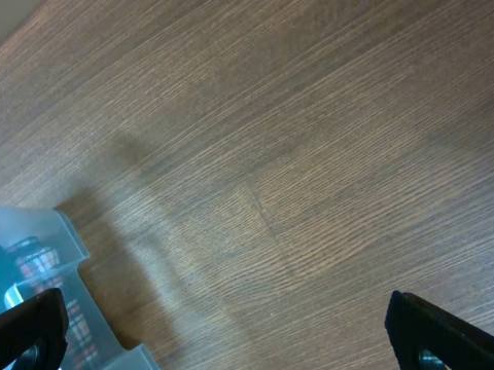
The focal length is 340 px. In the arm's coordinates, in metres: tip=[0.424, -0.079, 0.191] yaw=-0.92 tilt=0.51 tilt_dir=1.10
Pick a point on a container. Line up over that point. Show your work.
Container: at (12, 252)
Going straight down, the gripper lands at: (290, 229)
Offset right in the image: about -0.235 m
Offset up in the image: about -0.021 m
Image right, in the arm's axes = (cos(yaw), sin(yaw)) = (cos(-0.92), sin(-0.92)) = (0.606, -0.796)
Image up, in the arm's axes = (-sin(yaw), cos(yaw)) = (0.796, 0.606)
Move = offset right * image right + offset up * image up = -0.235 * (0.606, -0.796) + (-0.021) * (0.796, 0.606) = (-0.159, 0.174) m
New position = tip + move = (0.424, -0.079) + (-0.159, 0.174) = (0.265, 0.095) m
Length of the move = sqrt((-0.159)^2 + 0.174^2) = 0.236 m
Lined up before moving (within 0.02 m)? 0.236 >= 0.02, so no
